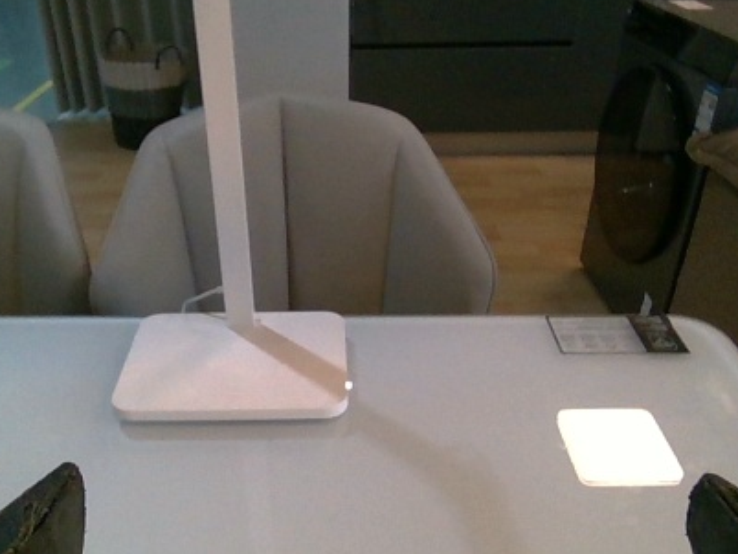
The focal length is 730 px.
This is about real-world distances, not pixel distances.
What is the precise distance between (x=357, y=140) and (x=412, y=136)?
74 mm

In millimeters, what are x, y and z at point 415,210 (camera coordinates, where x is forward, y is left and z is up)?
(977, -60, 87)

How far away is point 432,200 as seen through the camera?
968 millimetres

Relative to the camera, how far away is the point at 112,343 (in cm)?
80.6

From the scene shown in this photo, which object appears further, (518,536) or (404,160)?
(404,160)

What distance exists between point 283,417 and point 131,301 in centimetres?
32.7

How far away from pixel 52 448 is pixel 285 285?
0.475 metres

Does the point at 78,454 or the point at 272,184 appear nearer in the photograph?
the point at 78,454

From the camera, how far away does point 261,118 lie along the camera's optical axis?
98.3 centimetres

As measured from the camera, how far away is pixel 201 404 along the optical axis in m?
0.676

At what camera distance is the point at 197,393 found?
2.266 ft

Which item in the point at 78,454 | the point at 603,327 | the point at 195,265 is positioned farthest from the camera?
the point at 195,265

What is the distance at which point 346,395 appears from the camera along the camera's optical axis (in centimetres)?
69.6

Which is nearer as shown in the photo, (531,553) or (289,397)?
(531,553)

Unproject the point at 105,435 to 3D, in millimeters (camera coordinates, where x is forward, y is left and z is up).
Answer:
(667, 249, -150)

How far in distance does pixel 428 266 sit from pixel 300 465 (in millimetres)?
412

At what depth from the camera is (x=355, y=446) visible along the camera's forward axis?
664 millimetres

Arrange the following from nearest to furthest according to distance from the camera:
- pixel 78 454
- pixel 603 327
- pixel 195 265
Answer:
pixel 78 454 < pixel 603 327 < pixel 195 265

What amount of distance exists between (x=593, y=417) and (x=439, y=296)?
0.321m

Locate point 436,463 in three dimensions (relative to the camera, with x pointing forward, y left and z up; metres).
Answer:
(0.646, -0.059, -0.166)

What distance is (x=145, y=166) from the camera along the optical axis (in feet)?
3.109

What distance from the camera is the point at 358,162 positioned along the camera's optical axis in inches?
38.70

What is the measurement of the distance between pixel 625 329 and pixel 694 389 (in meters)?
0.121
